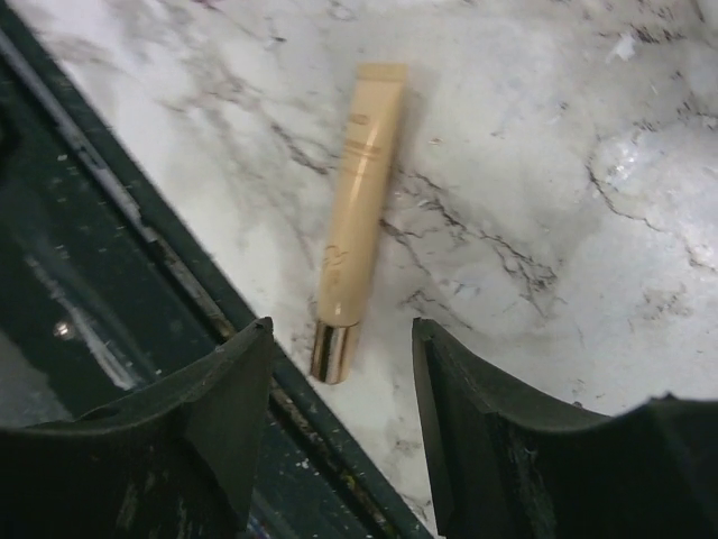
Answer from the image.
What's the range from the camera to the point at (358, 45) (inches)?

6 in

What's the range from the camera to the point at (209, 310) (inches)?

9 in

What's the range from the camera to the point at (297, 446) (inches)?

9 in

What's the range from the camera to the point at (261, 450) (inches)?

9 in

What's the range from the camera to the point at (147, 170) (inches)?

8 in

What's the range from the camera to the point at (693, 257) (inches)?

6 in

